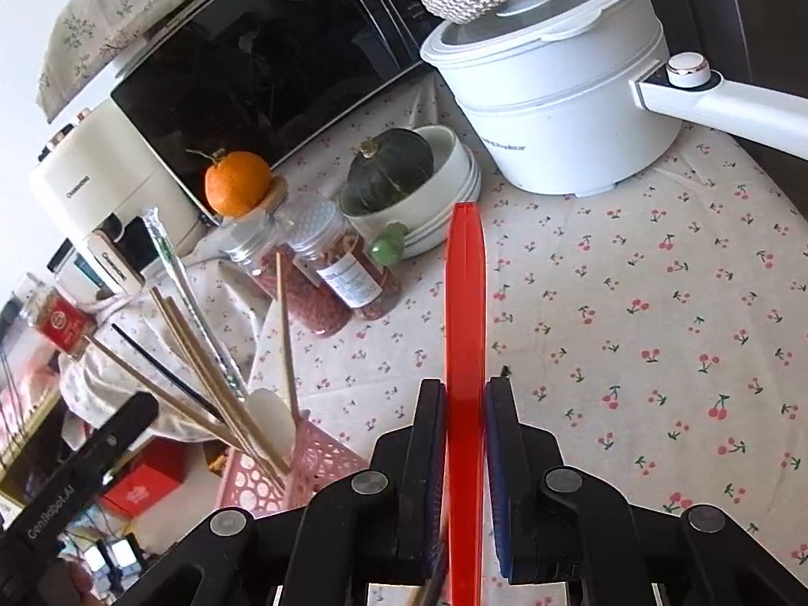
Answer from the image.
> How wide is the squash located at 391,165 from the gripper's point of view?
10.8cm
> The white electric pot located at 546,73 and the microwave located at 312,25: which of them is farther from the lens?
The microwave sits farther back.
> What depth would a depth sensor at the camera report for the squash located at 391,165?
Around 46.3cm.
